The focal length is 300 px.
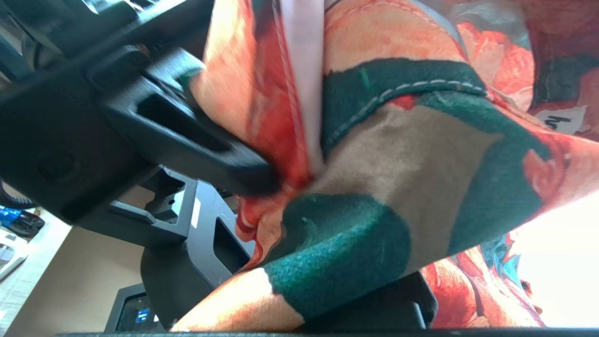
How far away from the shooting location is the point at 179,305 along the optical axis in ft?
1.05

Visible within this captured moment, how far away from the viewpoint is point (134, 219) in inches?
11.41

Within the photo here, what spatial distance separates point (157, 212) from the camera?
0.33m

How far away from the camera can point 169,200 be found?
0.35 m

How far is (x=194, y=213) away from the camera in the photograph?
0.35 metres

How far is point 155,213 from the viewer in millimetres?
335

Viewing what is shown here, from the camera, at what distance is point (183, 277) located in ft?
1.03

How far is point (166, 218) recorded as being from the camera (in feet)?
1.09
